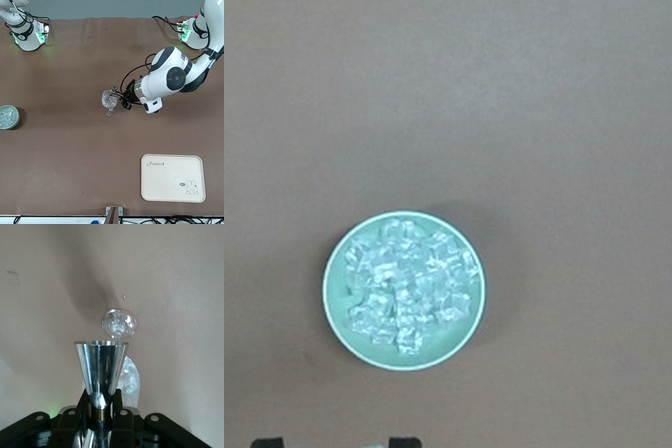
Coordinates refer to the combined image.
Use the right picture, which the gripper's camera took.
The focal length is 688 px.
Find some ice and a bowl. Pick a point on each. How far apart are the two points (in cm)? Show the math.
Ice: at (410, 282), depth ~ 58.6 cm
Bowl: at (334, 305), depth ~ 58.3 cm
Difference in the image plane ~ 6.8 cm
Depth difference = 58.6 - 58.3 = 0.3 cm
Distance = sqrt(difference in the image plane**2 + depth difference**2) = sqrt(6.8**2 + 0.3**2) = 6.8 cm
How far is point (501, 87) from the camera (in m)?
0.598
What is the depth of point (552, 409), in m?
0.630
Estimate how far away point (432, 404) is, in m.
0.633
